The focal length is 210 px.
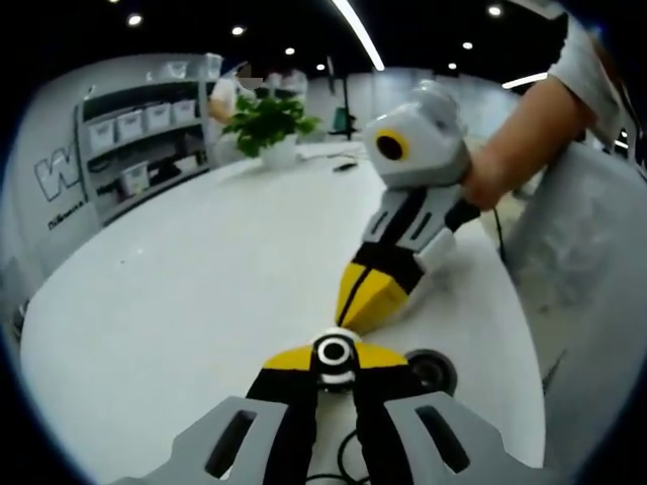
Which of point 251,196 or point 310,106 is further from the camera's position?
point 310,106

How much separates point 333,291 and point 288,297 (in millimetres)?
41

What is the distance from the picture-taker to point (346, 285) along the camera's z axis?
0.528ft

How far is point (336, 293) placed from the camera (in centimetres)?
19.1

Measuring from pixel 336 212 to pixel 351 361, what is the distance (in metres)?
0.264

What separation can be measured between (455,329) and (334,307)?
104mm

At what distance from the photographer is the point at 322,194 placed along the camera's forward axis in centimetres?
43.8

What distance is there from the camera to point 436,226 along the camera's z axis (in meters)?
0.130

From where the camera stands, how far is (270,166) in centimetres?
75.1

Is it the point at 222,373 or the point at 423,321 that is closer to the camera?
the point at 222,373

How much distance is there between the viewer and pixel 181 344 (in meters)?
0.141

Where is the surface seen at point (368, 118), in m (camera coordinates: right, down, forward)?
(0.918, -3.126, 4.458)

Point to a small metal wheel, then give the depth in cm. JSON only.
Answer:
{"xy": [336, 353], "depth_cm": 12.4}

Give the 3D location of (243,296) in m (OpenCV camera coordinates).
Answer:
(-0.085, 0.047, 0.194)

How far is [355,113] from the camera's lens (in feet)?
14.816

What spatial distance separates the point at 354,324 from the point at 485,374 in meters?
0.108

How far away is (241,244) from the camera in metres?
0.284

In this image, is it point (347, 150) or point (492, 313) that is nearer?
point (492, 313)
